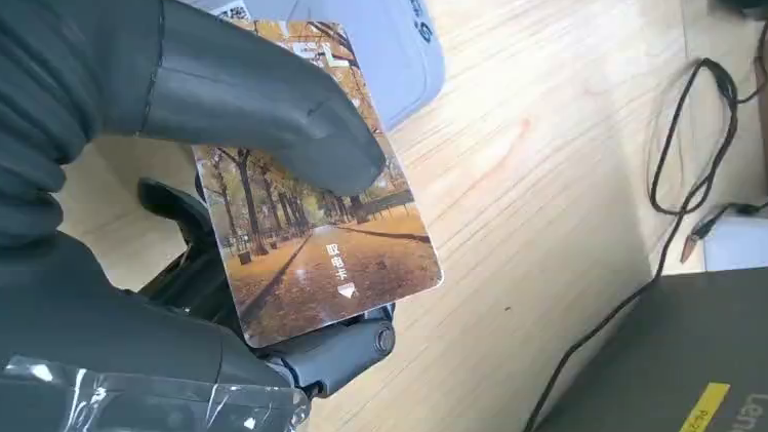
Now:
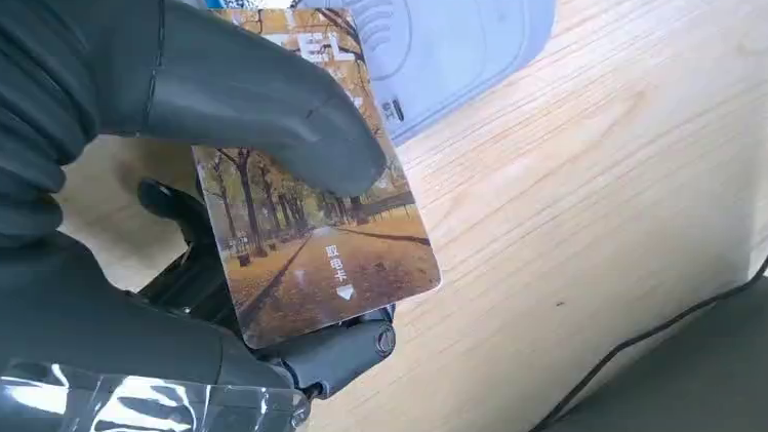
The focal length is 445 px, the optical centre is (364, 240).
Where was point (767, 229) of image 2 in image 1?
[654, 235]
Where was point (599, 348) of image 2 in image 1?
[551, 353]
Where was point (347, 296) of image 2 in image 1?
moved
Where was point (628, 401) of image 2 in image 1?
[588, 397]
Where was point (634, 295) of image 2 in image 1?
[567, 298]
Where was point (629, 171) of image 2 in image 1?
[533, 185]
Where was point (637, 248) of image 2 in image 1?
[557, 254]
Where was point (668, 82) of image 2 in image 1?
[542, 114]
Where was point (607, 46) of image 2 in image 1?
[491, 88]
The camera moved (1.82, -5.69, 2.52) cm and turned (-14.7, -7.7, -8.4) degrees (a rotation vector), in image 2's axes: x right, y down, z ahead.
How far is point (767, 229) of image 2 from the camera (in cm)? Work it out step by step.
Same point in image 1: (654, 235)
Lens distortion: small
With the camera's turn undone = (654, 235) rotated by (14.7, 7.7, 8.4) degrees = (763, 165)
Disparity in y = 165 − 229 = -64 px
Pixels from centre = 165 − 240 = -75 px
Depth = (focal length × move down − pixels from centre × move ahead) ÷ disparity = (445 × (-5.69) − (-75) × 2.52) ÷ (-64) = (-2532.05 − (-189)) ÷ (-64) = -2343.05 ÷ (-64) = 36.6 cm
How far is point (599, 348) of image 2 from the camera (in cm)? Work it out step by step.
Same point in image 1: (551, 353)
Lens distortion: small
With the camera's turn undone = (551, 353) rotated by (14.7, 7.7, 8.4) degrees = (606, 271)
Disparity in y = 271 − 348 = -77 px
Pixels from centre = 271 − 240 = 31 px
Depth = (focal length × move down − pixels from centre × move ahead) ÷ disparity = (445 × (-5.69) − 31 × 2.52) ÷ (-77) = (-2532.05 − 78.12) ÷ (-77) = -2610.17 ÷ (-77) = 33.9 cm
